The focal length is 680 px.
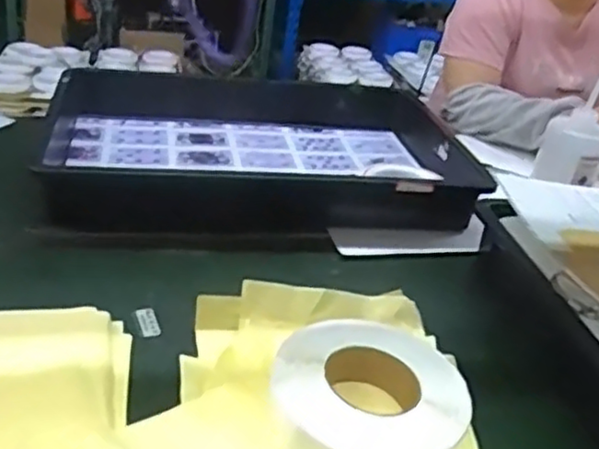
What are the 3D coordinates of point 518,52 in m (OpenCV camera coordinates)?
(0.404, -0.317, 1.265)

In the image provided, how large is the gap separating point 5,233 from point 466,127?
0.80 meters

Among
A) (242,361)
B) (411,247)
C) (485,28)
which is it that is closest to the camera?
(242,361)

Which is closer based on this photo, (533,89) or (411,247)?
(411,247)

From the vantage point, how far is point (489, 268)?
841 mm

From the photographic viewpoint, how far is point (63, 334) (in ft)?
1.99

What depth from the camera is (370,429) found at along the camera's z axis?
0.54 m

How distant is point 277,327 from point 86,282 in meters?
0.20

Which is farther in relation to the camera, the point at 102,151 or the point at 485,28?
the point at 485,28

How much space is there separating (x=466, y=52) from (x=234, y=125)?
0.47m

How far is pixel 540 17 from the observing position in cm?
124.6

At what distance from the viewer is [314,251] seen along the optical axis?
801 millimetres

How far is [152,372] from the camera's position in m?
0.60

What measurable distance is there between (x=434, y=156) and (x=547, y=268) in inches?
14.40

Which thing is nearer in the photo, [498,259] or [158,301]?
[158,301]

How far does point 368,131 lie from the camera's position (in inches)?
44.65

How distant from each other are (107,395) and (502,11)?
996mm

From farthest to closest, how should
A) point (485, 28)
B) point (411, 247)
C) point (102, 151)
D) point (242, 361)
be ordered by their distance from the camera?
point (485, 28)
point (102, 151)
point (411, 247)
point (242, 361)

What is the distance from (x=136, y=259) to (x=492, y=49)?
813 mm

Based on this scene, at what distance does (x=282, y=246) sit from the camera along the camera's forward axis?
31.54 inches

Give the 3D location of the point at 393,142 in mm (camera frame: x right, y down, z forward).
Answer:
(153, -135, 1113)

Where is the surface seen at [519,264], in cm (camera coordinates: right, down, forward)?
(27.0, 4.9, 84.3)

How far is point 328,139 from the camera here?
1.10 m
